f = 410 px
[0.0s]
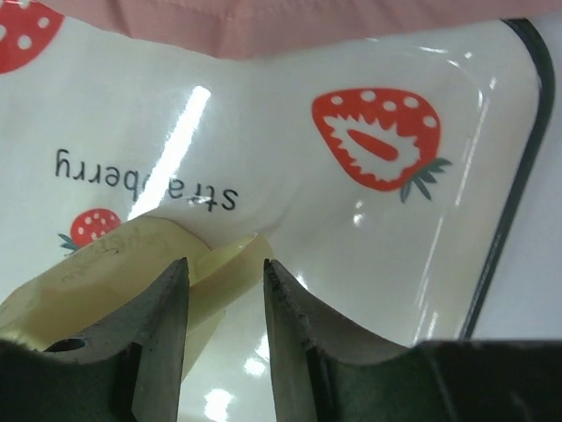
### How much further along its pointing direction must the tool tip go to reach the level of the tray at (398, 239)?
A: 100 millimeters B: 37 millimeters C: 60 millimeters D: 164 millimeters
B: 37 millimeters

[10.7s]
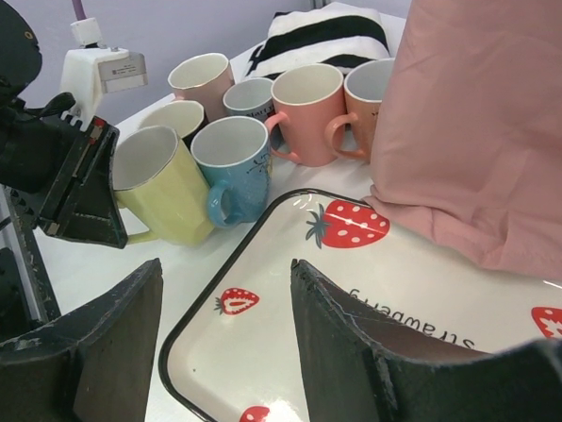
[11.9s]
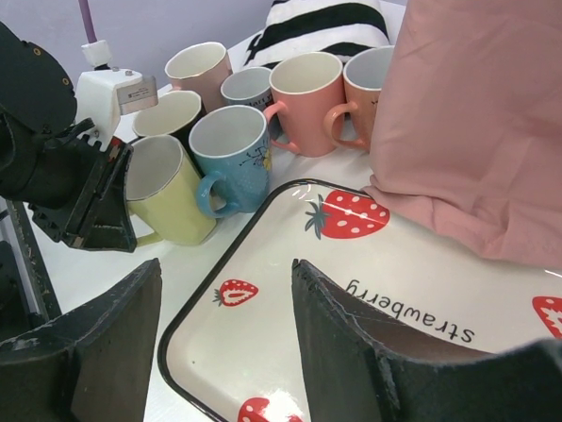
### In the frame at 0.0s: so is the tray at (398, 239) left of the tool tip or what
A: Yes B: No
B: No

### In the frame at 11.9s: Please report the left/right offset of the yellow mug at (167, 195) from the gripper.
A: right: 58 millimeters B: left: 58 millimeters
B: left: 58 millimeters

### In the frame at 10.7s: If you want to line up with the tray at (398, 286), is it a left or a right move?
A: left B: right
B: right

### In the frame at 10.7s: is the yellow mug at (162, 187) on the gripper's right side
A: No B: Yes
A: No

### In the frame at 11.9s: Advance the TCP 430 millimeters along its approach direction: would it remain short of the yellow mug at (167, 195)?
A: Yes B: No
B: No

